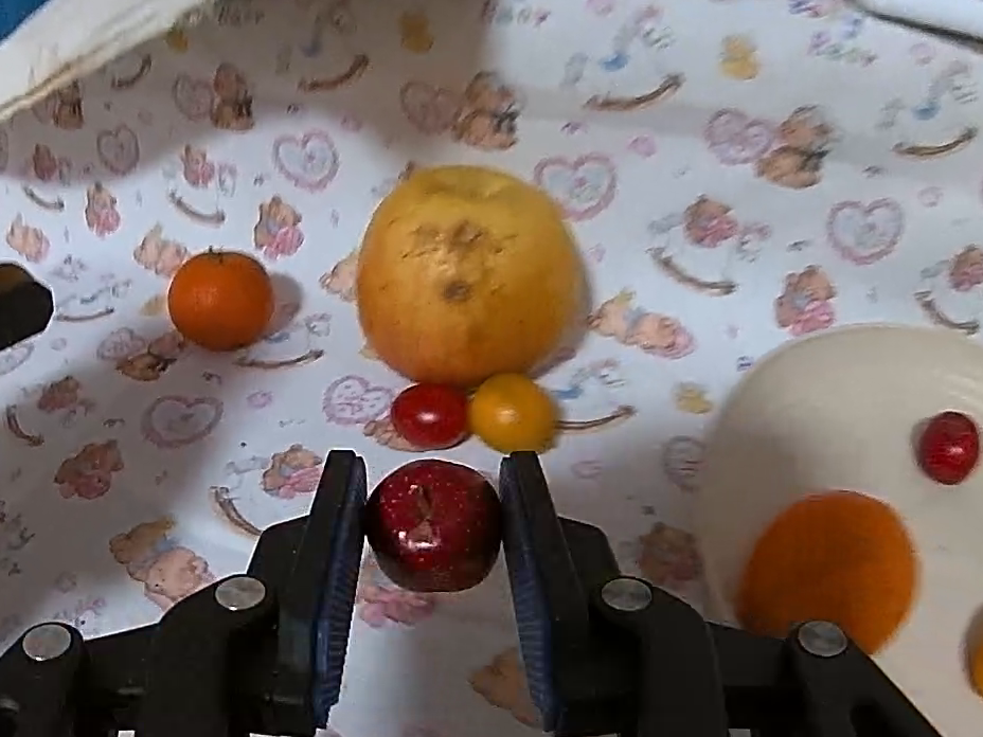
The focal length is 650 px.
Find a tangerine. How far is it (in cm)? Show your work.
Location: (222, 291)
Opposite edges: (220, 251), (220, 351)
Apparent size = 351 - 251 = 100 px
Actual size ~ 4.4 cm
Depth = focal length * actual size / apparent size = 650 * 4.4 / 100 = 28.6 cm
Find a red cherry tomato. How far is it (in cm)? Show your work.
Location: (429, 416)
Opposite edges: (390, 416), (466, 416)
Apparent size = 466 - 390 = 76 px
Actual size ~ 2.7 cm
Depth = focal length * actual size / apparent size = 650 * 2.7 / 76 = 23.1 cm
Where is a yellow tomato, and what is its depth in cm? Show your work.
Location: (512, 416)
Opposite edges: (468, 412), (556, 412)
Apparent size = 556 - 468 = 88 px
Actual size ~ 3.0 cm
Depth = focal length * actual size / apparent size = 650 * 3.0 / 88 = 22.2 cm
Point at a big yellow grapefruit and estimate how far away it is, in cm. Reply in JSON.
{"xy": [470, 263], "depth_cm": 21.7}
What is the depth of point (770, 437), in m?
0.201
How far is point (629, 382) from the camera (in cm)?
25.2
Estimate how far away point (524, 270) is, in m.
0.220
